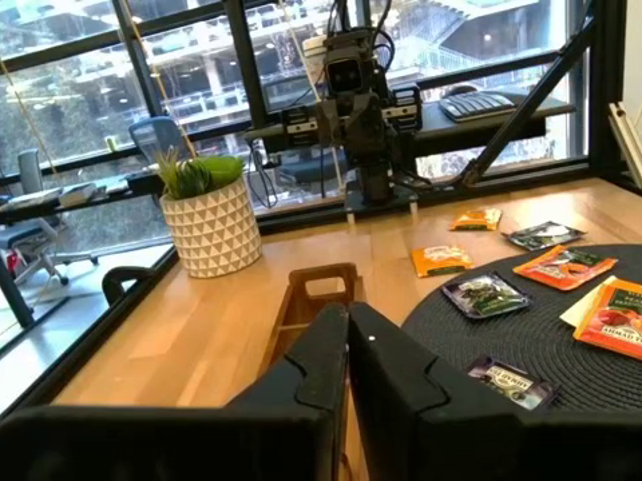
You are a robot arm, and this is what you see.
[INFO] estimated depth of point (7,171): 144.8 inches
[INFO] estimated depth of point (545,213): 24.4 inches
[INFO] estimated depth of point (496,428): 1.7 inches
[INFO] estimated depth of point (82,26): 127.2 inches
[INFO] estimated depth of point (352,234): 27.6 inches
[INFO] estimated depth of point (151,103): 132.2 inches
